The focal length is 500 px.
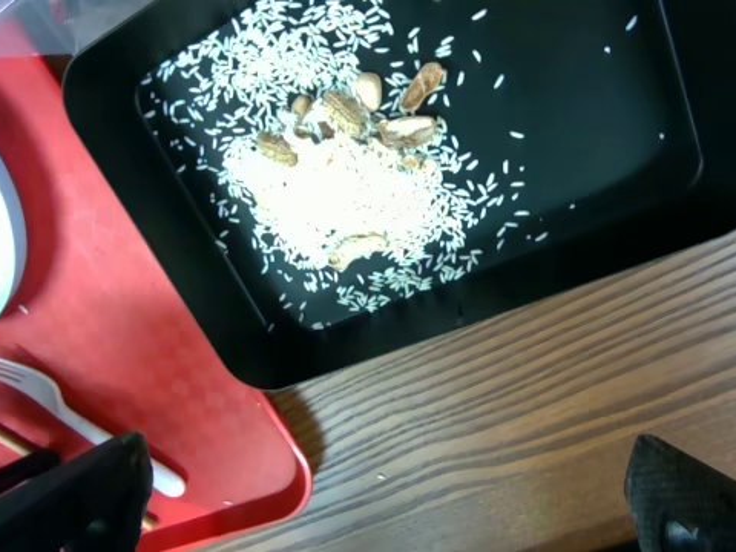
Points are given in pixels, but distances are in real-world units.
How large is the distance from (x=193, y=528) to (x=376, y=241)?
27.4 centimetres

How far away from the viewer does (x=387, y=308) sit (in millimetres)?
285

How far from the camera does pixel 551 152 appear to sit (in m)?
0.237

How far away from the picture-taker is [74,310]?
32.7cm

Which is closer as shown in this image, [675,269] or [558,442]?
[675,269]

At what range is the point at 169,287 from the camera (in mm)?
307

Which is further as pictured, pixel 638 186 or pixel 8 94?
pixel 8 94

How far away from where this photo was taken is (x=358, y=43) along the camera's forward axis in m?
0.234

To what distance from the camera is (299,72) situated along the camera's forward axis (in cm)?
24.4

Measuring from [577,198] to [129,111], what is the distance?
23.4 centimetres

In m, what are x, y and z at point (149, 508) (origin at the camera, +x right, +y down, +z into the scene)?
(-0.167, 0.178, 0.387)

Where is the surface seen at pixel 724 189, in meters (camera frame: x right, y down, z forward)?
(0.160, -0.039, 0.215)

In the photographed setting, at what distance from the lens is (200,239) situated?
0.284 metres

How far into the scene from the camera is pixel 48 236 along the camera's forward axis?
0.309 m

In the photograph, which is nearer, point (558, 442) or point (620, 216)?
point (620, 216)

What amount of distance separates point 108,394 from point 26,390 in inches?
2.27

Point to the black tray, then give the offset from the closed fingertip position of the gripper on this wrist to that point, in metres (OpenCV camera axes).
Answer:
(669, 92), offset (0.133, -0.118, 0.124)

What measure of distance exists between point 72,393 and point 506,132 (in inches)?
13.14
